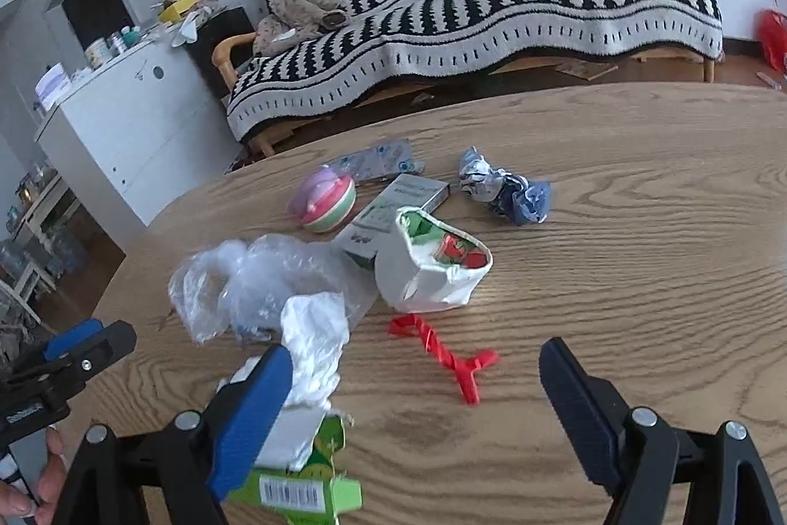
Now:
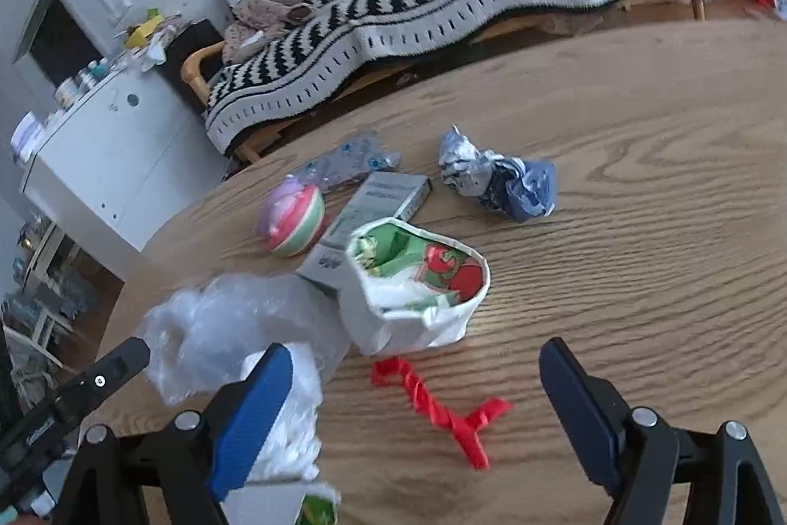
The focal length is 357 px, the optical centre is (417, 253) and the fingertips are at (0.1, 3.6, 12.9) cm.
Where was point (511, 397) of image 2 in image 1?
[500, 351]
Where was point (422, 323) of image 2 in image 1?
[446, 276]
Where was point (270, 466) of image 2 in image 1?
[294, 393]
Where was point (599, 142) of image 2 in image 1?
[590, 174]
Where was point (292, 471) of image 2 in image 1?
[312, 399]
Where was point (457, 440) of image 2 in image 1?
[457, 380]
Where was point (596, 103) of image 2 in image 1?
[592, 143]
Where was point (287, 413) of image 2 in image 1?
[315, 349]
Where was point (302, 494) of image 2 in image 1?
[320, 419]
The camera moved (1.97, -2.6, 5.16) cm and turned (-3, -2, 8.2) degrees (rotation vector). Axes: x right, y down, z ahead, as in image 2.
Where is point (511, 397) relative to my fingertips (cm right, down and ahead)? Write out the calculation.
Match in image 1: (500, 351)
Lens distortion: too large to triangulate
Estimated depth: about 14.8 cm
Right of the camera: about 4.3 cm
Down from the camera: about 6.5 cm
From the fingertips = (right, down, depth) - fingertips = (4.3, 6.5, 14.8) - (0.1, 3.6, 12.9) = (4.2, 2.9, 1.9) cm
Would the fingertips close on that exact spot? no
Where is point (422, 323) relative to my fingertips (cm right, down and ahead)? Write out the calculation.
Match in image 1: (446, 276)
Lens distortion: small
Without the rotation = (446, 276) rotated by (3, 2, -8.2) degrees = (460, 252)
Shift in y = 252 - 323 = -71 px
Pixels from centre = 252 - 253 = -1 px
Depth = (focal length * move down - pixels from centre * move ahead) / shift = (357 * (-2.6) - (-1) * 5.16) / (-71) = (-928.2 - (-5.16)) / (-71) = -923.04 / (-71) = 13.0 cm
Right of the camera = (x - centre x) * depth / focal length = (422 - 417) * 13.0 / 357 = 0.2 cm
Down from the camera = (y - centre y) * depth / focal length = (323 - 253) * 13.0 / 357 = 2.5 cm
From the fingertips = (right, down, depth) - fingertips = (0.2, 2.5, 13.0) - (0.1, 3.6, 12.9) = (0.1, -1.1, 0.1) cm
Would the fingertips close on that exact spot? yes
